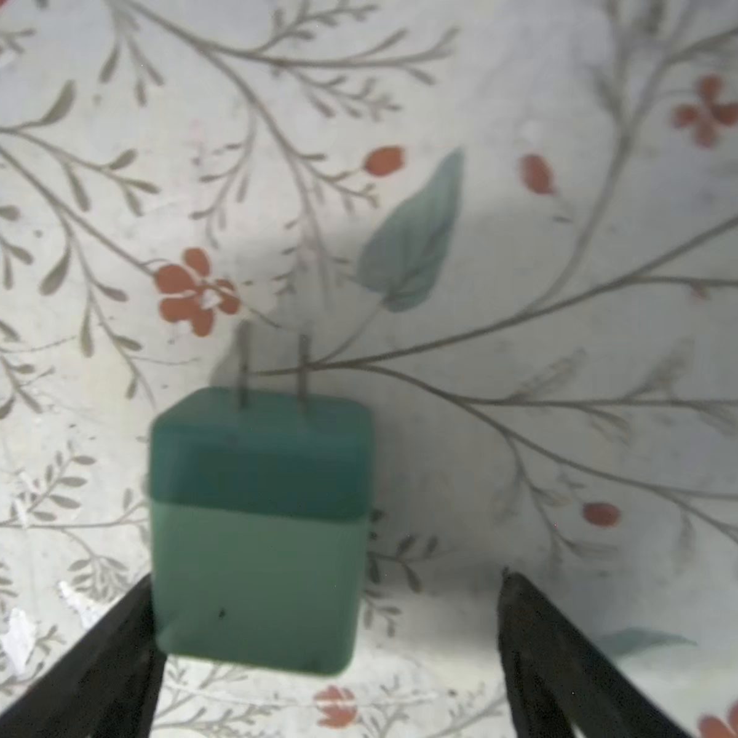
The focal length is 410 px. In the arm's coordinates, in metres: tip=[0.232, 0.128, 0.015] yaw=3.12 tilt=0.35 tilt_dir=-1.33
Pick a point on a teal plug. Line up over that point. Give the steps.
Teal plug: pixel (264, 470)
Spot straight below the gripper: (329, 595)
Error right in the image ≈ -0.010 m
Error up in the image ≈ 0.034 m
Image right, in the arm's axes = (cos(yaw), sin(yaw)) = (cos(3.12), sin(3.12)) = (-1.000, 0.022)
Image up, in the arm's axes = (-sin(yaw), cos(yaw)) = (-0.022, -1.000)
Move = error right · image right + error up · image up = -0.010 · (-1.000, 0.022) + 0.034 · (-0.022, -1.000) = (0.009, -0.034) m
Target = tip + move = (0.232, 0.128) + (0.009, -0.034) = (0.241, 0.094) m
Distance to move = √(0.009² + (-0.034)²) = 0.035 m
Lined up before the move (within 0.02 m)? 0.035 ≥ 0.02, so no
